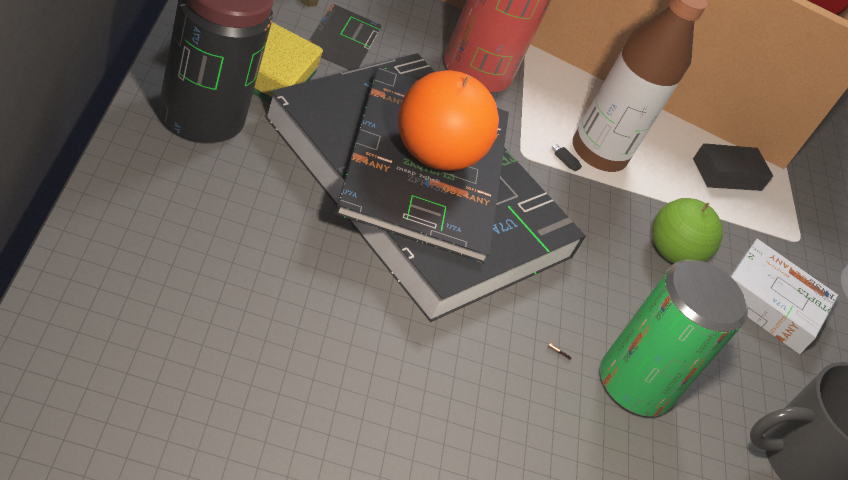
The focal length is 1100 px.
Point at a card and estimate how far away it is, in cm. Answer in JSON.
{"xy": [345, 37], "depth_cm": 106.1}
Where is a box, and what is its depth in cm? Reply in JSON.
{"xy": [732, 167], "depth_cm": 107.8}
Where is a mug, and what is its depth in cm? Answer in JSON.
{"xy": [809, 430], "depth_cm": 83.3}
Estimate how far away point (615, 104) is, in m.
1.000
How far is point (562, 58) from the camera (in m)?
1.149
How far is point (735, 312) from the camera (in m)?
0.791
